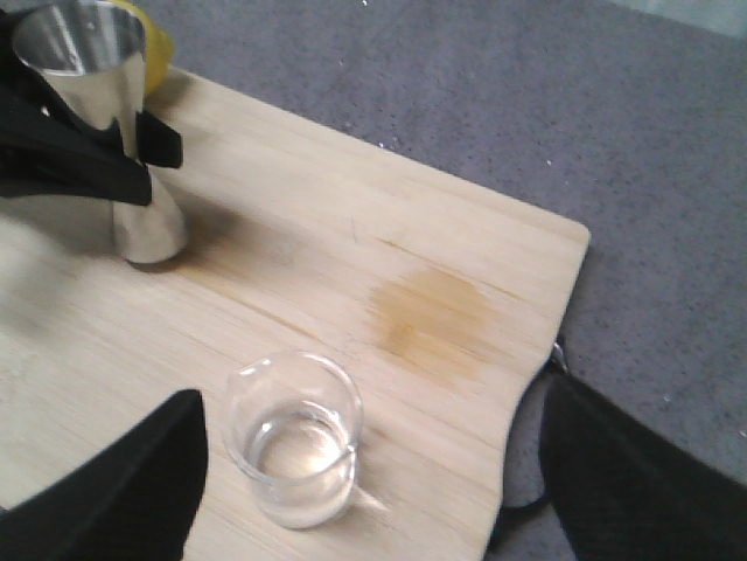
How far do I shift left or right to line up with the lemon? Answer in meters.
Answer:
left by 0.137
Along the approach axis only, how far from the fingertips to the lemon? Answer in meters. Leave out the unit.
Answer:
0.300
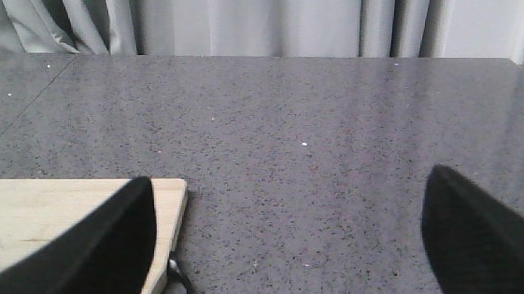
How far do I shift left or right to line up with the board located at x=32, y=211? Answer in meters.
Answer:
left by 0.206
Along the approach axis only, how far from the fingertips to the board? Answer in meters. Leave out the unit.
Answer:
0.214
